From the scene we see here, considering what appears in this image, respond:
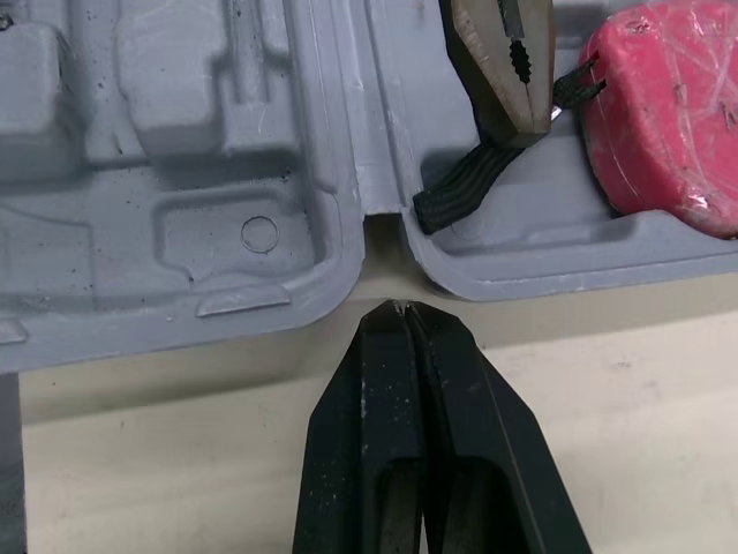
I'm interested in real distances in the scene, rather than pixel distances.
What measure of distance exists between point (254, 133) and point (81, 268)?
0.143 feet

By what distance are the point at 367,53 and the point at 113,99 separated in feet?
0.171

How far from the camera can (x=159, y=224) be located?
3.64 inches

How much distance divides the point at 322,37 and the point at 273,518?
3.85 inches

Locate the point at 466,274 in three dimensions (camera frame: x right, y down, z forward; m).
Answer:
(0.019, -0.001, 0.088)

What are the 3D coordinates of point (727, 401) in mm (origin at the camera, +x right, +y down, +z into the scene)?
(91, 30, 112)

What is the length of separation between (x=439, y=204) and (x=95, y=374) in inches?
3.04

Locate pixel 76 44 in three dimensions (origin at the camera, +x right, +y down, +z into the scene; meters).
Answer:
(-0.059, -0.048, 0.090)

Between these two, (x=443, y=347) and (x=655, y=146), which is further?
(x=655, y=146)

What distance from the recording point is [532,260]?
93mm

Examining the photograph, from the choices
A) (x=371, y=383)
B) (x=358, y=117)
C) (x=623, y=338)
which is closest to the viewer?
(x=371, y=383)

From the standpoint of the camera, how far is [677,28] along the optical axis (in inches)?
4.09

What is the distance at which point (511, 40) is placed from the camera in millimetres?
98

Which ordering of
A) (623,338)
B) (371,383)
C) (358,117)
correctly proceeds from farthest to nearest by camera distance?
(623,338)
(358,117)
(371,383)

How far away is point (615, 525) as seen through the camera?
0.337ft

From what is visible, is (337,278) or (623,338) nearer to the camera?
(337,278)

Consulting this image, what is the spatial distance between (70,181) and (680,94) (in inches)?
5.25

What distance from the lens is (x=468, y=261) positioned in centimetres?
9.0

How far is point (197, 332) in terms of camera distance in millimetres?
76

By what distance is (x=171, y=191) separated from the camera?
0.307 ft

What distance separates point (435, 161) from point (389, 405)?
5.5 centimetres

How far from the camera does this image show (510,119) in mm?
95
